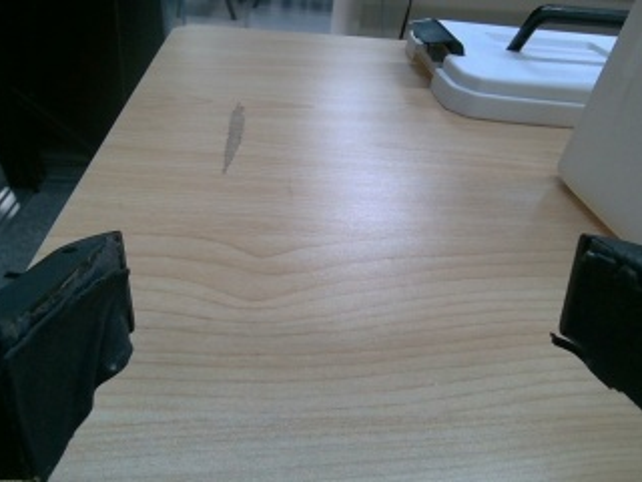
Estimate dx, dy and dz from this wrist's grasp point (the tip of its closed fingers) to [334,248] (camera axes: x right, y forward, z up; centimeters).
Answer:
(0.2, 10.8, 0.4)

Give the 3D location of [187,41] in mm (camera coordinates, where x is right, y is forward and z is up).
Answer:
(-142, 455, 212)

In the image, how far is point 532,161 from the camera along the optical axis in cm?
32.6

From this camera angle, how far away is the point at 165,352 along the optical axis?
16.4 cm

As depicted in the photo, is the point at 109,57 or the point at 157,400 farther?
the point at 109,57

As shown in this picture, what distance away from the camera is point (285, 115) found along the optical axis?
33.8cm

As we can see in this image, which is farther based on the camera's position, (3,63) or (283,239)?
(3,63)

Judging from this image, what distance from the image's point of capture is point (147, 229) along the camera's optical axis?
0.710 ft

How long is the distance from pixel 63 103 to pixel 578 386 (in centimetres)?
167.7

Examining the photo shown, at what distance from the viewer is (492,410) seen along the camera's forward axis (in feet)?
0.532

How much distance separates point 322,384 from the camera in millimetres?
161

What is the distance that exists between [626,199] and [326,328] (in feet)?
0.629

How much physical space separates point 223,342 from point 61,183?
5.384 ft

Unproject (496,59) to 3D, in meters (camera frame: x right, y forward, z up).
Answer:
(0.158, 0.398, 0.164)

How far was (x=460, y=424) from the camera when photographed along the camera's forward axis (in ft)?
0.513

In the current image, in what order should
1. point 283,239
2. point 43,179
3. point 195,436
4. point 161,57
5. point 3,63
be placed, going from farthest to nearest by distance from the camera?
point 43,179, point 3,63, point 161,57, point 283,239, point 195,436

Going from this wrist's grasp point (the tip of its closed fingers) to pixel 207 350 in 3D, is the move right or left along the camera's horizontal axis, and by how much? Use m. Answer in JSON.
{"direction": "left", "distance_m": 0.048}

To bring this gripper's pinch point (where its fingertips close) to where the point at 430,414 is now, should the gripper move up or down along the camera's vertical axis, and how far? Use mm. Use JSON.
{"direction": "down", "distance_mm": 55}

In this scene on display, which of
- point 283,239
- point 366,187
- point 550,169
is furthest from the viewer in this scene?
point 550,169

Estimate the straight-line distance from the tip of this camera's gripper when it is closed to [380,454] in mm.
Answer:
71

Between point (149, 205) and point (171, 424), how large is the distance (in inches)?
5.01

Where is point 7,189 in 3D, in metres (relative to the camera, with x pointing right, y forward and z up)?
(-1.069, 1.423, 0.174)

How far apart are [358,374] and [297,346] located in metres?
0.026

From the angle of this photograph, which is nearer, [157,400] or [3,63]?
[157,400]

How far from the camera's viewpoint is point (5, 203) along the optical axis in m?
1.383

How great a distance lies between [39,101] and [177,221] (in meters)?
1.555

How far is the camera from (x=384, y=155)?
0.307 m
